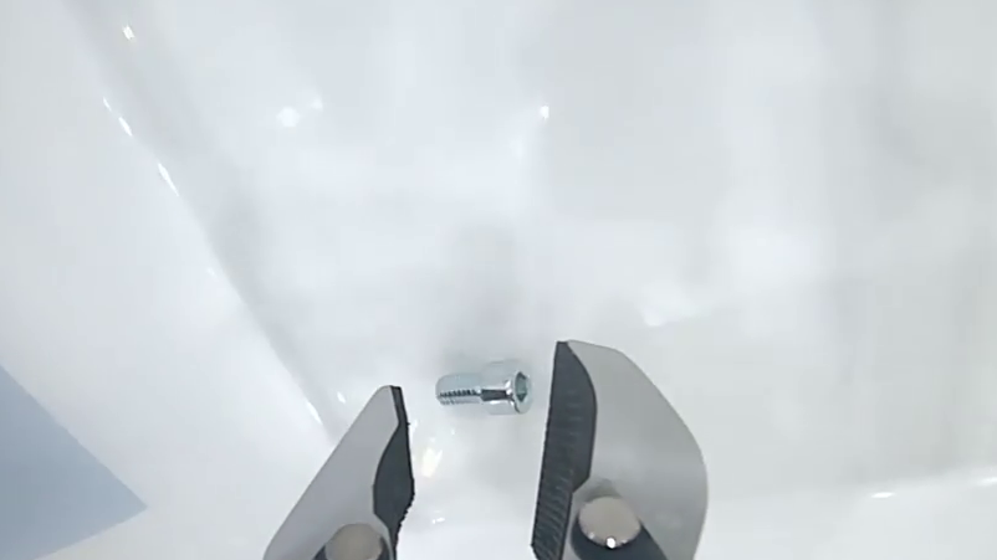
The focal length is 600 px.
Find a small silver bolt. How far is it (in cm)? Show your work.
Position in the image: (500, 385)
Endpoints: (436, 386), (532, 386)
Apparent span = 532 - 436 = 96 px
Actual span ≈ 2.6 cm
Distance from the camera = focal length × actual span / apparent span = 600 × 2.6 / 96 = 16.2 cm
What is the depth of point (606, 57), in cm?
11.2
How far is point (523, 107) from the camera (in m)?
0.119
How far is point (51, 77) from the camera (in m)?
0.129
